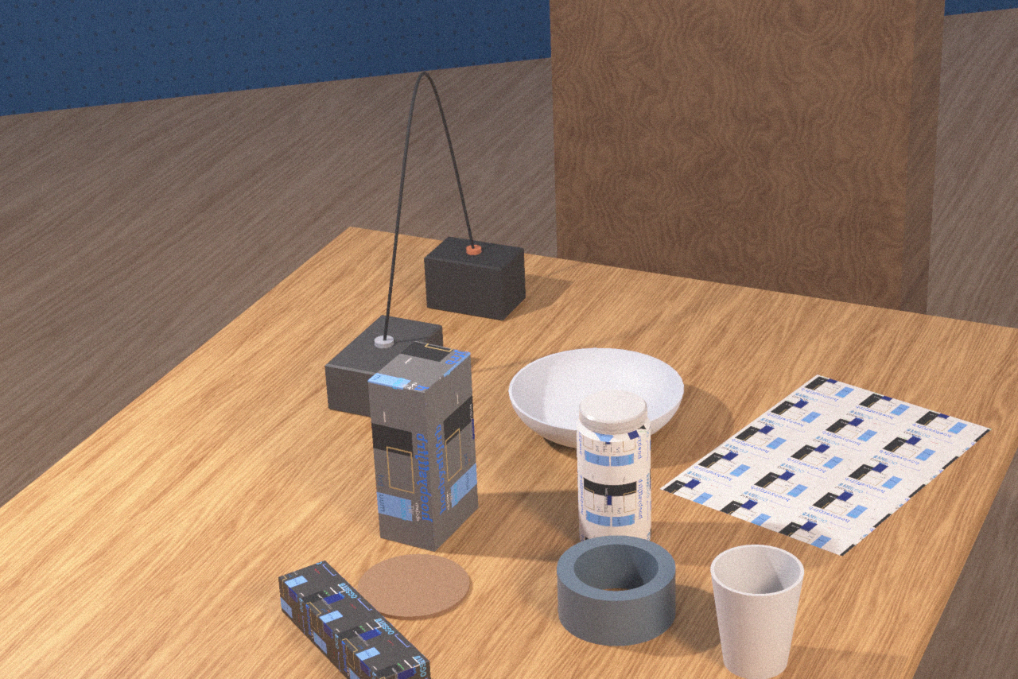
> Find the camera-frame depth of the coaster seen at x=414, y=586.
191 cm
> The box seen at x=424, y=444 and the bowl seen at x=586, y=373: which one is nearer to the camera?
the box
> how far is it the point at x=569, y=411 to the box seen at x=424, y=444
32 cm
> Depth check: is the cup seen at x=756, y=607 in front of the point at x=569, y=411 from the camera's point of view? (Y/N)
Y
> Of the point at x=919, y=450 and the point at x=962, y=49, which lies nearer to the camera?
the point at x=919, y=450
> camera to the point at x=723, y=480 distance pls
207 cm
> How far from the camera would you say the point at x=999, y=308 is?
378 cm
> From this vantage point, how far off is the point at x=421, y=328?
227 cm
